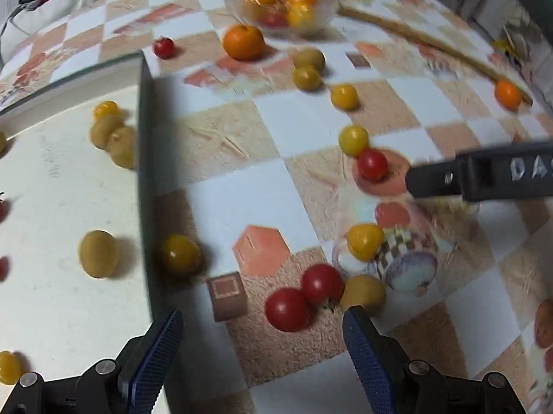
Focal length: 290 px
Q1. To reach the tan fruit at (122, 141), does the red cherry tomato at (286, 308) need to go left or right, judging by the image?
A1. left

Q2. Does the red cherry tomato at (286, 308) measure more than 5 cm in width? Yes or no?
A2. No.

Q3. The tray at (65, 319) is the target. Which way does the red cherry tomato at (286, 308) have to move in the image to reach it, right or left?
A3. left

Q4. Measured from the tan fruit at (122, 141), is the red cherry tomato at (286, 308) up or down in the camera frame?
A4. down

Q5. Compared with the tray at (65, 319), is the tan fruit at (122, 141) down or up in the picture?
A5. up

